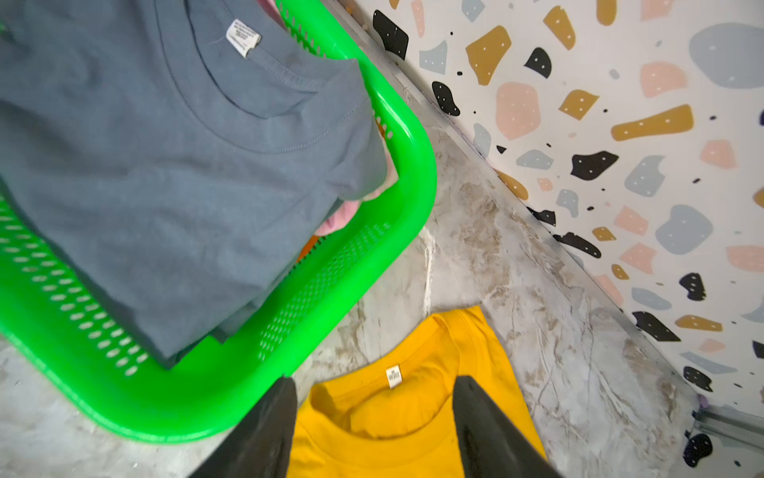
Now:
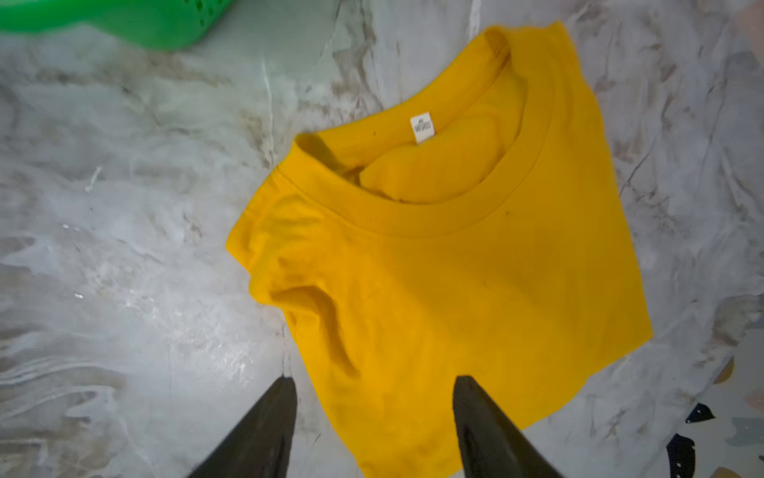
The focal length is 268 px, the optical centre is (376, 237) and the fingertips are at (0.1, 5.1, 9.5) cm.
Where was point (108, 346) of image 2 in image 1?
out of view
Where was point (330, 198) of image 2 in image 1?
[329, 444]
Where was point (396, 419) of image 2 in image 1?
out of view
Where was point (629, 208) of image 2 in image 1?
[541, 421]
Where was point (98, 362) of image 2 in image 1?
out of view
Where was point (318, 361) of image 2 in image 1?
out of view
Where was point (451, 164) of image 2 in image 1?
[412, 407]
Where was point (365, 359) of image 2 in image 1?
out of view
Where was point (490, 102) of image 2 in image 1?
[437, 359]
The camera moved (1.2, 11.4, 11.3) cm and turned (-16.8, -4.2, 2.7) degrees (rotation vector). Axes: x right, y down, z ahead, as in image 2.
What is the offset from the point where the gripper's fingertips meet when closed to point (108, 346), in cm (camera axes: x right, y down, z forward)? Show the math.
In image 1: out of view, so can't triangulate
Depth ≈ 16.8 cm
Right of the camera ≈ -16.9 cm
Down from the camera ≈ 6.4 cm
From the fingertips = (right, down, depth) − fingertips = (-16.9, 6.4, 16.8) − (0.1, 5.1, 9.5) = (-17.0, 1.3, 7.3) cm
Between the fingers? no
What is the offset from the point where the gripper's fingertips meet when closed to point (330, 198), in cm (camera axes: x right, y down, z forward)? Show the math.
In image 1: (329, 444)
Lens distortion: small, but non-square pixels can throw off triangulation
Depth ≈ 15.9 cm
Right of the camera = (x − centre x) × depth ÷ focal length = (330 − 376) × 15.9 ÷ 268 = -2.7 cm
Down from the camera = (y − centre y) × depth ÷ focal length = (198 − 237) × 15.9 ÷ 268 = -2.3 cm
From the fingertips = (right, down, depth) − fingertips = (-2.7, -2.3, 15.9) − (0.1, 5.1, 9.5) = (-2.8, -7.4, 6.4) cm
Between the fingers? no
